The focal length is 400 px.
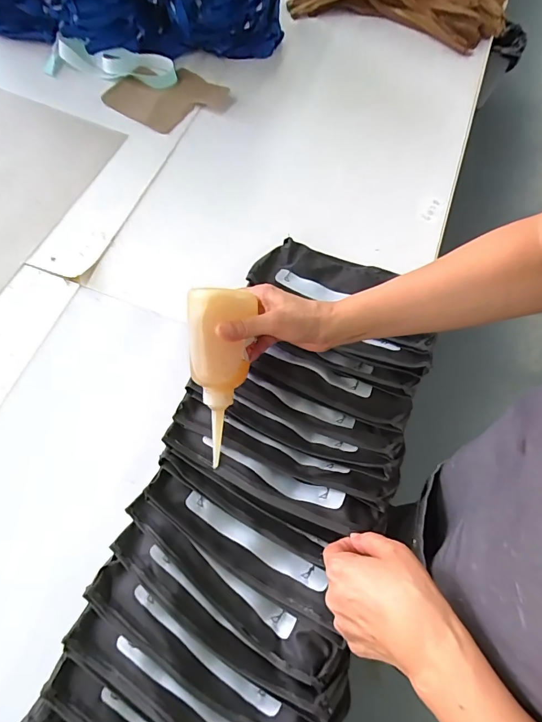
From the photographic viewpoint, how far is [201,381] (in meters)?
0.386

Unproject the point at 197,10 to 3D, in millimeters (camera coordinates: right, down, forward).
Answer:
(-118, -567, 673)

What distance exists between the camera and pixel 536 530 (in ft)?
0.663

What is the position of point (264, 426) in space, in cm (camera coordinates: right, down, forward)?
(-0.6, 7.3, 43.7)

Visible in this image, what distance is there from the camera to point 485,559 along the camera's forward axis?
0.838 ft

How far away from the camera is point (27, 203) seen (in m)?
0.608

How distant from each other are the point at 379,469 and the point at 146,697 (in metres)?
0.284

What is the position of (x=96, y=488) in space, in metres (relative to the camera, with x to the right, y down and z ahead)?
(-0.217, 0.160, 0.498)

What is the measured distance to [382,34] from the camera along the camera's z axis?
85.3 centimetres

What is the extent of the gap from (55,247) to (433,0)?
2.867 feet

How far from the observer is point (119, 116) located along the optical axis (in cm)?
68.5

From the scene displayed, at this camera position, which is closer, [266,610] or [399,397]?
[266,610]

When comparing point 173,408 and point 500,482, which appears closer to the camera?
point 500,482

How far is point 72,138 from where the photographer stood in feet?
2.171

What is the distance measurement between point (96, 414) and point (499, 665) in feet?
1.581

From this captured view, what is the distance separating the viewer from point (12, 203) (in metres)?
0.607

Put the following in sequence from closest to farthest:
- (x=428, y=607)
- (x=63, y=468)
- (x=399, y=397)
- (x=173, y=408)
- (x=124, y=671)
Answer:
(x=428, y=607)
(x=124, y=671)
(x=399, y=397)
(x=63, y=468)
(x=173, y=408)

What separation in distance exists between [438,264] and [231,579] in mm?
359

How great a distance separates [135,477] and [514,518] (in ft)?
1.423

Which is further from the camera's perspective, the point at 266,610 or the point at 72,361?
the point at 72,361

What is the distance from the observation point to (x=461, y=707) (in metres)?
0.221

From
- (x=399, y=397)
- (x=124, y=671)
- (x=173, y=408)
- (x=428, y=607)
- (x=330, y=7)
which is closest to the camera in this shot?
(x=428, y=607)

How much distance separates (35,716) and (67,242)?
1.738 feet
